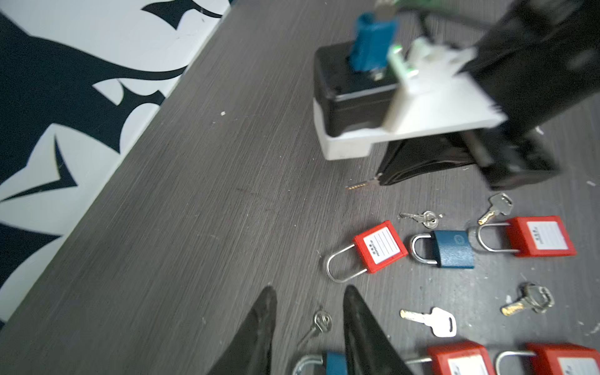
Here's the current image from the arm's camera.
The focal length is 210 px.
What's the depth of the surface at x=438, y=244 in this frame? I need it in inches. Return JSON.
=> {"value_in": 9.0}
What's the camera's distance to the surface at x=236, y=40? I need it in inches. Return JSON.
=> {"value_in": 16.1}
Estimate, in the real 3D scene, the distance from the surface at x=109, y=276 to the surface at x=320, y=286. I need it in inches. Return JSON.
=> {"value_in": 10.0}
